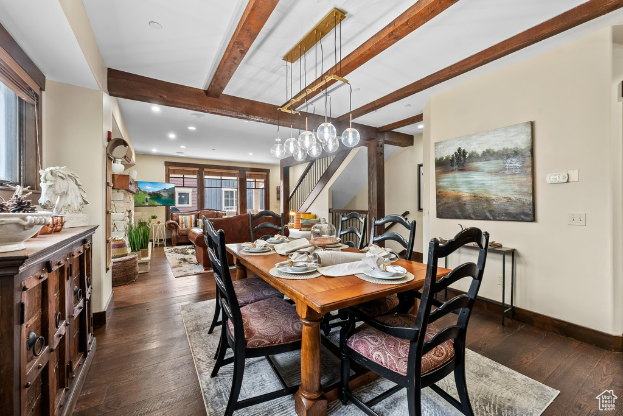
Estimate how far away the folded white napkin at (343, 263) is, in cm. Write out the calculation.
Opposite edges: (312, 255), (365, 255)
Physical size ≈ 34.4 cm
Size in pixels = 365 − 312 = 53 px
Focal length ≈ 260 px
Depth = focal length × physical size / size in pixels = 260 × 34.4 / 53 = 168.8 cm
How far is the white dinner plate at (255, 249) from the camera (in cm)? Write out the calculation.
Opposite edges: (243, 250), (271, 249)
Physical size ≈ 23.3 cm
Size in pixels = √((271 − 243)² + (250 − 249)²) = 28 px
Depth = focal length × physical size / size in pixels = 260 × 23.3 / 28 = 216.4 cm
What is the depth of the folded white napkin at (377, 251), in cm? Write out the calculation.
Opposite edges: (360, 251), (397, 255)
Physical size ≈ 24.9 cm
Size in pixels = √((397 − 360)² + (255 − 251)²) = 37 px
Depth = focal length × physical size / size in pixels = 260 × 24.9 / 37 = 175.0 cm
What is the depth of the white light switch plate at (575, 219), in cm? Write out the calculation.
Opposite edges: (567, 219), (585, 219)
Physical size ≈ 15.2 cm
Size in pixels = 585 − 567 = 18 px
Depth = focal length × physical size / size in pixels = 260 × 15.2 / 18 = 219.6 cm
